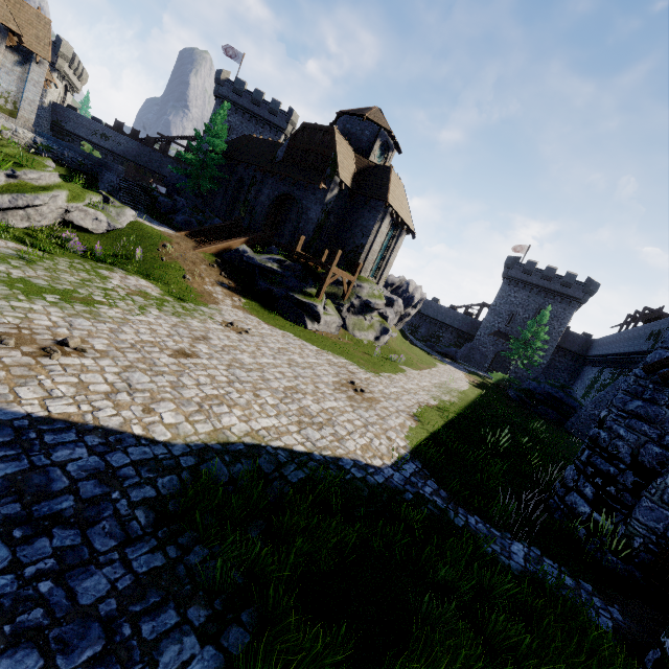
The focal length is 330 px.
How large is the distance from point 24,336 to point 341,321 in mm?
16602

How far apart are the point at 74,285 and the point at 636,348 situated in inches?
1372

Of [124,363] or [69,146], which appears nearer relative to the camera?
[124,363]

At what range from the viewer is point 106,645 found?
301 centimetres

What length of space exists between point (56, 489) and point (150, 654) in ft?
7.03

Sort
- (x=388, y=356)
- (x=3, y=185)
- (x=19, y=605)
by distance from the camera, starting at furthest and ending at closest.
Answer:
1. (x=388, y=356)
2. (x=3, y=185)
3. (x=19, y=605)

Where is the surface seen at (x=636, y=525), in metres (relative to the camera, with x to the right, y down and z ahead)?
(6.95, 4.40, 7.71)

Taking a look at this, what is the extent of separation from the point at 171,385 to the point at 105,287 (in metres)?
6.62

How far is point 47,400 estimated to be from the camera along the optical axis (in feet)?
16.8

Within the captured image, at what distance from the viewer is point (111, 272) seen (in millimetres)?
13430

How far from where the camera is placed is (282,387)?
376 inches

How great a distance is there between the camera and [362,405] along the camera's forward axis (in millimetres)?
11031

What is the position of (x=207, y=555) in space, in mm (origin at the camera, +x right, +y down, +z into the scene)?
(-1611, 2804, 4242)

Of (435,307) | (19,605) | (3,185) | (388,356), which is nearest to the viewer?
(19,605)

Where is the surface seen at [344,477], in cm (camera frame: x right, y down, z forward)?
(20, 290, 680)

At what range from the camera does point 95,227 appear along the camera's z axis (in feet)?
53.9

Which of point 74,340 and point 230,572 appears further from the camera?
point 74,340

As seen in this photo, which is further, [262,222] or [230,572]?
[262,222]

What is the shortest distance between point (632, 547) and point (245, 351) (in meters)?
11.3

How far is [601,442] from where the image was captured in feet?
31.5

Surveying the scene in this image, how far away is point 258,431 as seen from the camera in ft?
23.1

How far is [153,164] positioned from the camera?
157ft

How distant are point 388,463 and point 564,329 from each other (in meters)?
48.4
